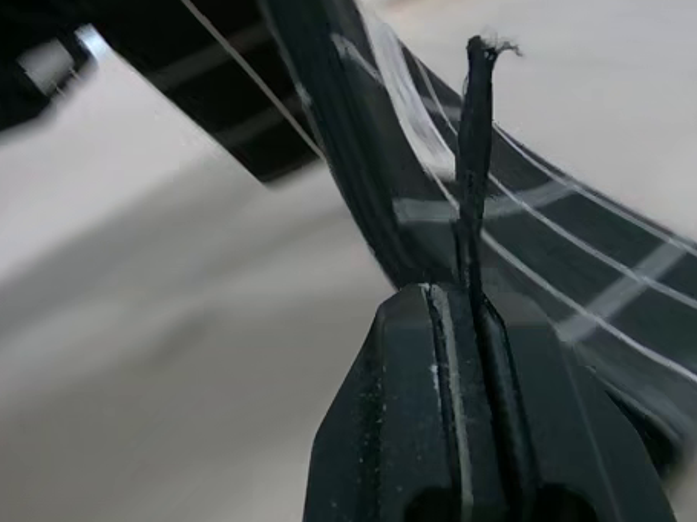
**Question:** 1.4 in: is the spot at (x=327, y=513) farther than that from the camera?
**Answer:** Yes.

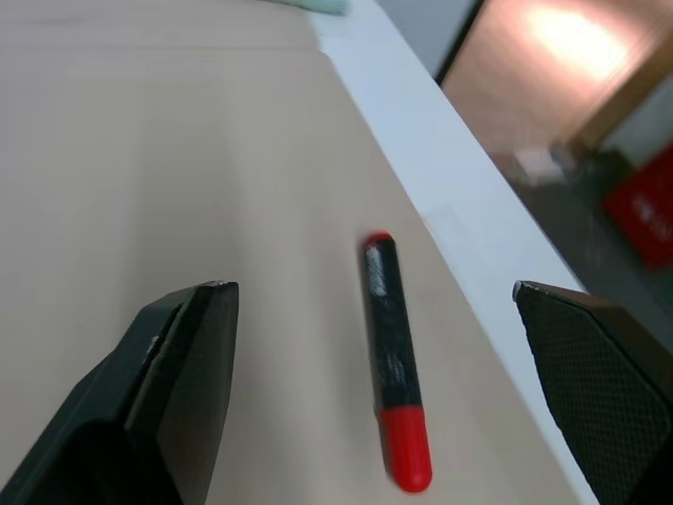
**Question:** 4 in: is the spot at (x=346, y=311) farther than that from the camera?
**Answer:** Yes.

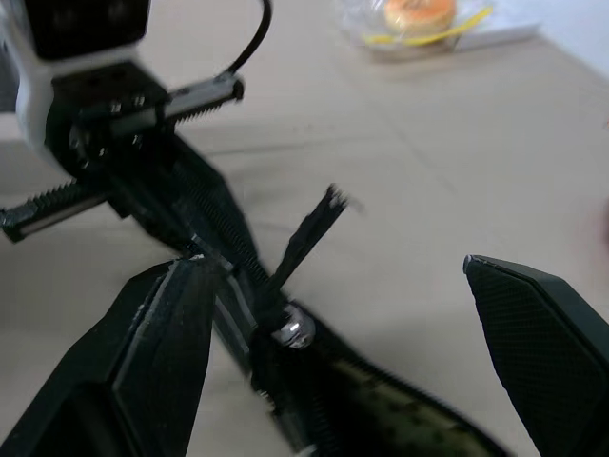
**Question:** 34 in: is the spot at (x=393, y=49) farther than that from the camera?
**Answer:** No.

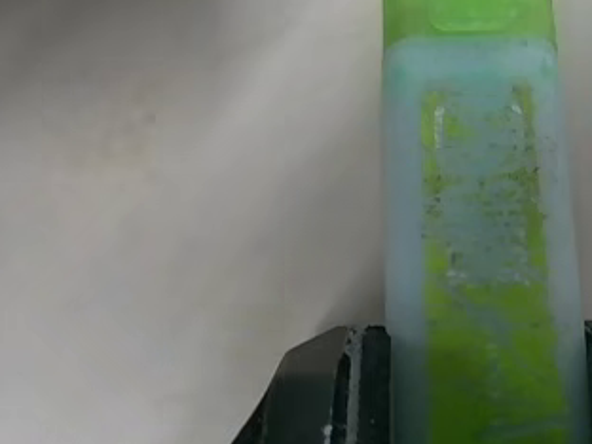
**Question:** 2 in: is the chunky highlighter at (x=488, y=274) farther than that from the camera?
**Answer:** Yes.

